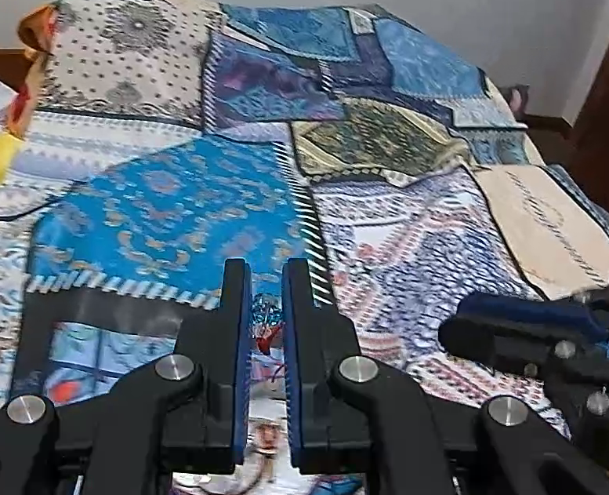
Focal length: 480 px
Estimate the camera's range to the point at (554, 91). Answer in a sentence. It's 2083 millimeters away.
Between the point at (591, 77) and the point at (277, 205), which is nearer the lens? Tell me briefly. Should be the point at (277, 205).
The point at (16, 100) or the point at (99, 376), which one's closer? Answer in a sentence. The point at (99, 376) is in front.
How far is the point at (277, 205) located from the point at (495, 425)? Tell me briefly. Straight line: 355 millimeters.
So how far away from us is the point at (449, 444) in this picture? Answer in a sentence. The point at (449, 444) sits about 74 millimeters away.
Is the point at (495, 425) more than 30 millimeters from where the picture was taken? yep
